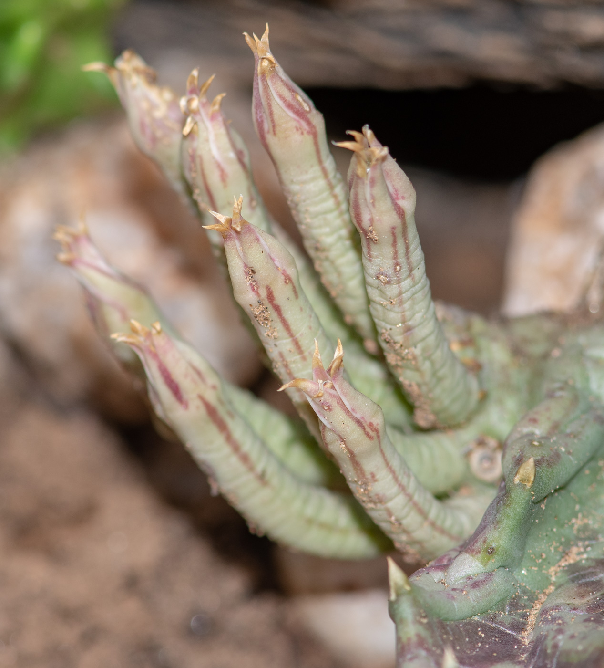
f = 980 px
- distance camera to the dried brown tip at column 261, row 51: 7cm
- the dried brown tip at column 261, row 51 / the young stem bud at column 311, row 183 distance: 1cm
